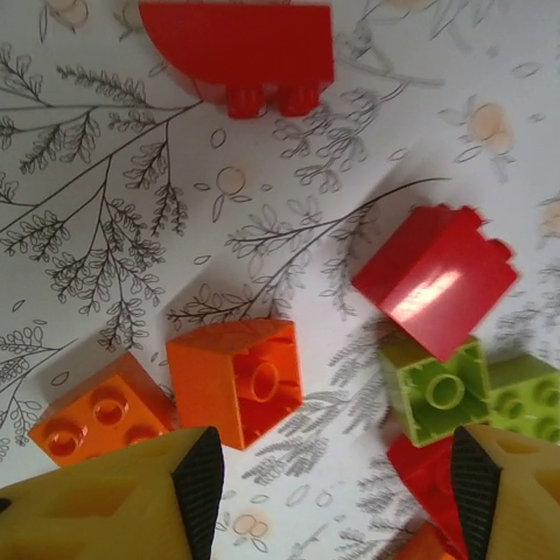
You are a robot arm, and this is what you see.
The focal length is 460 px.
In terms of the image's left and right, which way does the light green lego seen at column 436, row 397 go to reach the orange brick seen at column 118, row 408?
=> left
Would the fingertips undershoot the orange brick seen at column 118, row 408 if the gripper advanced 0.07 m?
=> no
